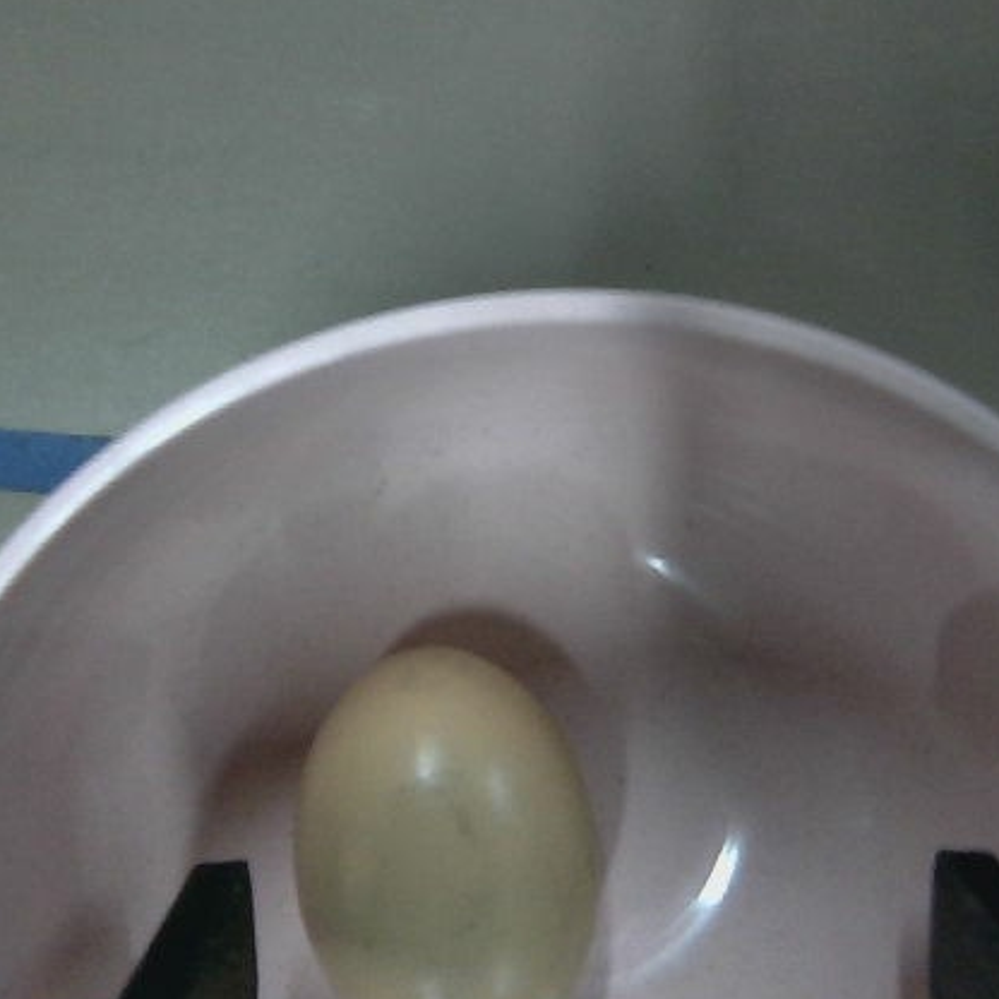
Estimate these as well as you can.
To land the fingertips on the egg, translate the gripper 1.9 centimeters left, 1.3 centimeters up and 1.4 centimeters back.
